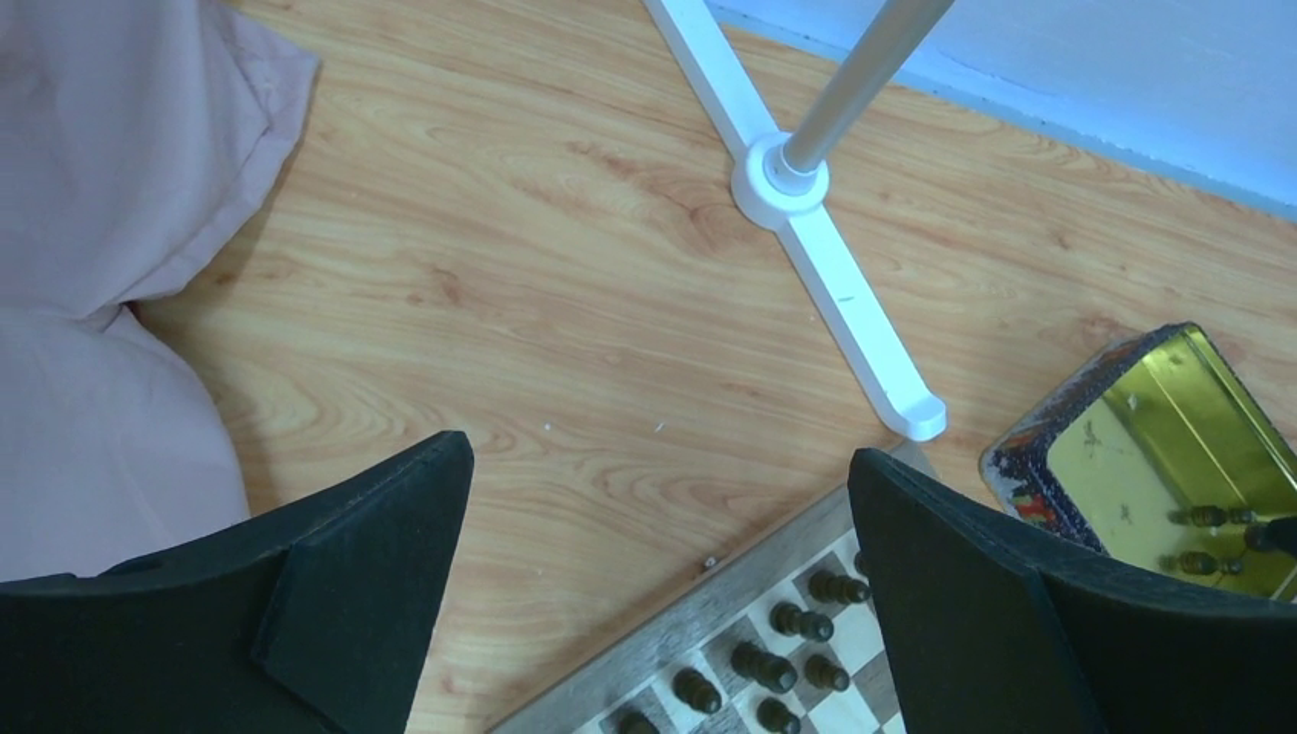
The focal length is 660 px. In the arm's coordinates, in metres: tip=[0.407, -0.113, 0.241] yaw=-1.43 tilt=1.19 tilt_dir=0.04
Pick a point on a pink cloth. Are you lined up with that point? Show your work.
Pink cloth: at (155, 90)
Spot straight below the gripper: (559, 528)
Error right in the image: about -0.217 m
Error up in the image: about 0.199 m
Image right, in the arm's axes = (cos(yaw), sin(yaw)) = (cos(-1.43), sin(-1.43)) = (0.140, -0.990)
Image up, in the arm's axes = (-sin(yaw), cos(yaw)) = (0.990, 0.140)
Move = error right * image right + error up * image up = -0.217 * (0.140, -0.990) + 0.199 * (0.990, 0.140) = (0.167, 0.243) m
Target = tip + move = (0.407, -0.113) + (0.167, 0.243) = (0.574, 0.130) m
Length of the move = sqrt(0.167^2 + 0.243^2) = 0.295 m
Lined up (within 0.02 m)? 0.295 >= 0.02, so no
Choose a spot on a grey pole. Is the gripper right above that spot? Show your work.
Grey pole: at (880, 45)
Spot straight below the gripper: (559, 528)
Error right in the image: about 0.117 m
Error up in the image: about 0.208 m
Image right, in the arm's axes = (cos(yaw), sin(yaw)) = (cos(-1.43), sin(-1.43)) = (0.140, -0.990)
Image up, in the arm's axes = (-sin(yaw), cos(yaw)) = (0.990, 0.140)
Move = error right * image right + error up * image up = 0.117 * (0.140, -0.990) + 0.208 * (0.990, 0.140) = (0.222, -0.087) m
Target = tip + move = (0.407, -0.113) + (0.222, -0.087) = (0.629, -0.200) m
Length of the move = sqrt(0.222^2 + (-0.087)^2) = 0.238 m
Lined up (within 0.02 m)? 0.238 >= 0.02, so no
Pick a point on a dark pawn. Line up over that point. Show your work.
Dark pawn: at (794, 623)
Spot straight below the gripper: (559, 528)
Error right in the image: about 0.115 m
Error up in the image: about -0.046 m
Image right, in the arm's axes = (cos(yaw), sin(yaw)) = (cos(-1.43), sin(-1.43)) = (0.140, -0.990)
Image up, in the arm's axes = (-sin(yaw), cos(yaw)) = (0.990, 0.140)
Move = error right * image right + error up * image up = 0.115 * (0.140, -0.990) + (-0.046) * (0.990, 0.140) = (-0.029, -0.120) m
Target = tip + move = (0.407, -0.113) + (-0.029, -0.120) = (0.378, -0.233) m
Length of the move = sqrt((-0.029)^2 + (-0.120)^2) = 0.123 m
Lined up to begin with (within 0.02 m)? 0.123 >= 0.02, so no
